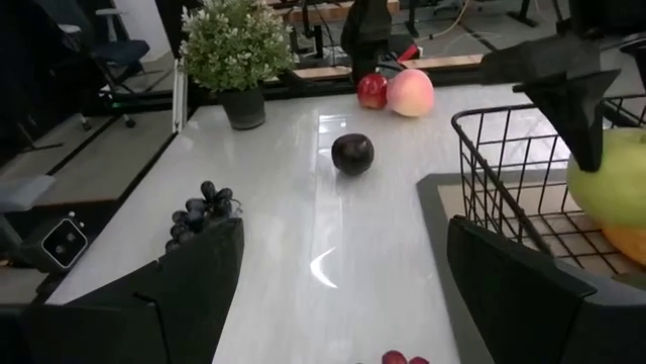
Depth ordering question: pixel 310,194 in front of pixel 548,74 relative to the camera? no
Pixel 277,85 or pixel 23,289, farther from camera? pixel 277,85
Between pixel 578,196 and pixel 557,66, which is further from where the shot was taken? pixel 578,196
